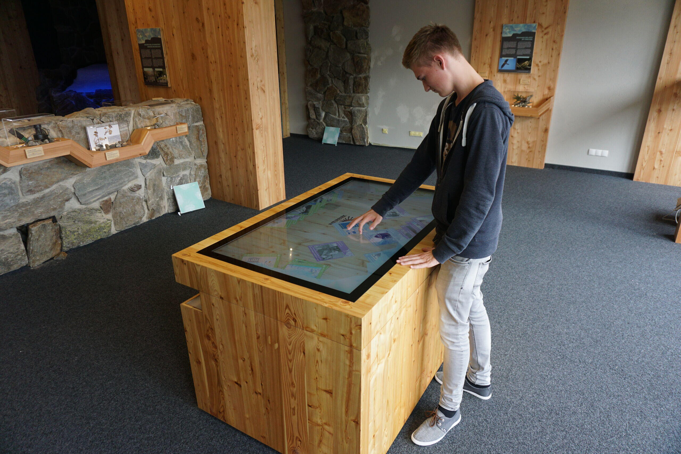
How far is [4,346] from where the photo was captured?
7.29 feet

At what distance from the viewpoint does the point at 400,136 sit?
6324 mm

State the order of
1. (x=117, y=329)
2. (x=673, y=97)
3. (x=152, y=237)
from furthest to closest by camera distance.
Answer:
(x=673, y=97), (x=152, y=237), (x=117, y=329)

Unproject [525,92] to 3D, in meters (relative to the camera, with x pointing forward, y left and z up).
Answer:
(5.17, -2.23, 1.63)

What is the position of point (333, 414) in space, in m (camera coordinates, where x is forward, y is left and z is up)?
(1.37, 0.02, -0.60)

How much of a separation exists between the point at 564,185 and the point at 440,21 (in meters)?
2.62

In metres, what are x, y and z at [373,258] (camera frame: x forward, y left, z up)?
(1.49, -0.12, -0.11)

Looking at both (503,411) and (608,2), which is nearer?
(503,411)

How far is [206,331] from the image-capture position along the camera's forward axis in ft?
5.20

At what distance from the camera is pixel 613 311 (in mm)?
2504

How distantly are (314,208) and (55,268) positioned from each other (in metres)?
2.16

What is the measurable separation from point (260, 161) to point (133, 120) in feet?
3.50

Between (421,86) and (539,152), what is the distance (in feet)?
5.72

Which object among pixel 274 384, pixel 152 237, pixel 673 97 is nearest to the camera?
pixel 274 384

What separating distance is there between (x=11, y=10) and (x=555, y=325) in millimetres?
7477

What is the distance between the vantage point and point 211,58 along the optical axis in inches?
145

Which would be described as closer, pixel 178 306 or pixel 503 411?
pixel 503 411

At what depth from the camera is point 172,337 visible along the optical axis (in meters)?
2.29

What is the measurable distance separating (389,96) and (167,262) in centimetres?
427

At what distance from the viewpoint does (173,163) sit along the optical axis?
383 centimetres

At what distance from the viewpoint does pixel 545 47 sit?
493 centimetres

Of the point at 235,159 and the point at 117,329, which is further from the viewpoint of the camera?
the point at 235,159

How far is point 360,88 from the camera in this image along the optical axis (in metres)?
6.32
